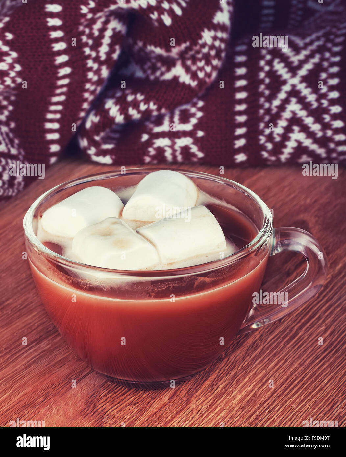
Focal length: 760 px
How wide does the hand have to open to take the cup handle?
About 0.025 m
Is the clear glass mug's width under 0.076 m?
No
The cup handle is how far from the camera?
About 0.331 m
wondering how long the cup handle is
About 0.050 m
